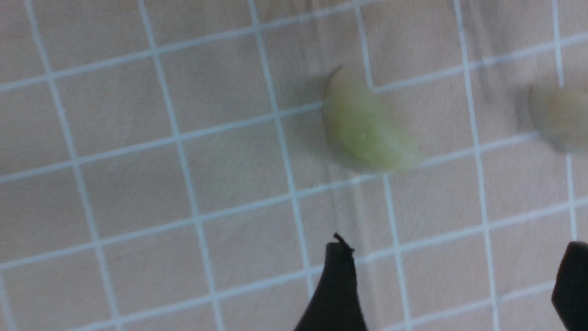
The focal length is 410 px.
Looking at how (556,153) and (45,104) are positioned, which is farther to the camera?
(556,153)

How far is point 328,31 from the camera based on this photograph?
0.20 meters

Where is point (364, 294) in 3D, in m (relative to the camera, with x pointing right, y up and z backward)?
(0.014, -0.025, -0.086)

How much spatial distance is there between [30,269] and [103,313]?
0.04 meters

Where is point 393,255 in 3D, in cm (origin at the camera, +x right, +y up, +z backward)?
(5.1, -4.5, -22.0)

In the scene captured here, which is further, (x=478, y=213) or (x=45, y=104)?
(x=478, y=213)

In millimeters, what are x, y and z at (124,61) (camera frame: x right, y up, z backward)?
(-78, 49, -188)

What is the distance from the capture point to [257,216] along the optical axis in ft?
0.68

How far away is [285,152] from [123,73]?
8.2 centimetres

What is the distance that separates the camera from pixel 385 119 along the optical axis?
0.21 m

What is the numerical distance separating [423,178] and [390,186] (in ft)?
0.06

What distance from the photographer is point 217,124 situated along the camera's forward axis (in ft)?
0.65

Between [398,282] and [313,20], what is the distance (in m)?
0.14

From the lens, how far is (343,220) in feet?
0.70

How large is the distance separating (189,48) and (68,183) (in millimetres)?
83

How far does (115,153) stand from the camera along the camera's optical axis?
193mm

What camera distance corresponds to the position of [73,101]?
0.19 meters

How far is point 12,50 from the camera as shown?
181 mm

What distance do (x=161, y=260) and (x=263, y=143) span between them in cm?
7.5

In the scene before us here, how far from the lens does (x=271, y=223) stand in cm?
20.8
